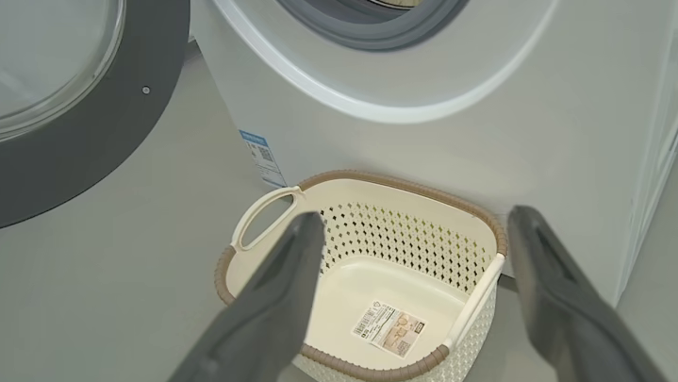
lens-to-washing machine at pixel [568, 60] distance (cm): 32.1
front-most of pixel [47, 340], pixel [282, 4]: pixel [282, 4]
further back: pixel [676, 63] or pixel [266, 49]: pixel [266, 49]
sensor-to-pixel [81, 354] distance (cm): 67.7
depth at pixel [429, 325] (cm): 55.2
distance from camera to pixel [597, 124] (cm): 33.8
